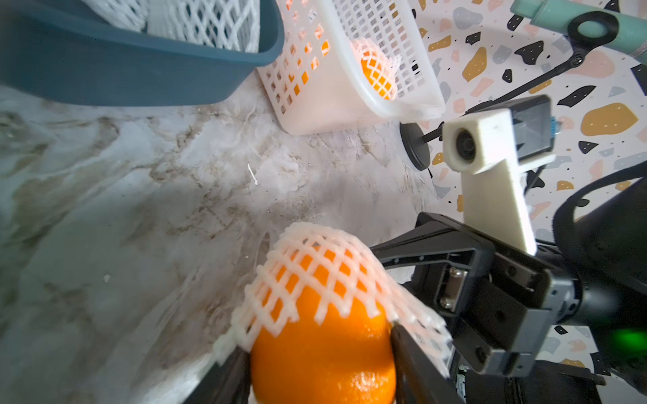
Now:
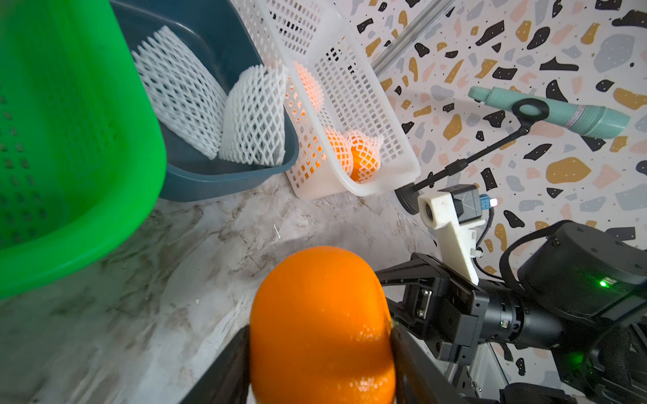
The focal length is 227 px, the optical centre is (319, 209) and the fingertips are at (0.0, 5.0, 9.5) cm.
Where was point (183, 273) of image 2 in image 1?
[76, 230]
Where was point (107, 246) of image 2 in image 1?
out of view
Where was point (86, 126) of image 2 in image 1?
out of view
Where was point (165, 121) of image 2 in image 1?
out of view
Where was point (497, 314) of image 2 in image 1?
[564, 297]
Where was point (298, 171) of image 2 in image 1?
[284, 84]
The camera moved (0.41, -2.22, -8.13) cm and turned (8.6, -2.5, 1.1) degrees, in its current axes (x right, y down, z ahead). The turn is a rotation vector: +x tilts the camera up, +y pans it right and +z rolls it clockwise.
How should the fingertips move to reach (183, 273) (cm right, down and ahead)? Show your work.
Same point in image 1: (76, 230)
Lens distortion: small
Corrected for the turn = (76, 230) rotated by (-8.6, 2.5, -1.1) degrees = (91, 268)
Disparity in x = 91 − 183 = -92 px
Pixels from centre = 91 − 319 = -228 px
Depth = (focal length × move right − pixels from centre × move ahead) ÷ disparity = (227 × 0.41 − (-228) × (-8.13)) ÷ (-92) = (93.07 − 1853.64) ÷ (-92) = -1760.57 ÷ (-92) = 19.1 cm
Right of the camera ≈ -11.4 cm
Down from the camera ≈ 5.0 cm
Offset = (right, down, depth) − fingertips = (-11.4, 5.0, 19.1) − (0.0, 5.0, 9.5) = (-11.4, 0.0, 9.6) cm
Between the fingers? no
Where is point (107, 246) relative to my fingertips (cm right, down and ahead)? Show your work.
Same point in image 1: out of view, so can't triangulate
Estimated depth ≈ 9.6 cm
Right of the camera ≈ -9.0 cm
Down from the camera ≈ 1.4 cm
Offset = (right, down, depth) − fingertips = (-9.0, 1.4, 9.6) − (0.0, 5.0, 9.5) = (-9.0, -3.6, 0.1) cm
Between the fingers? no
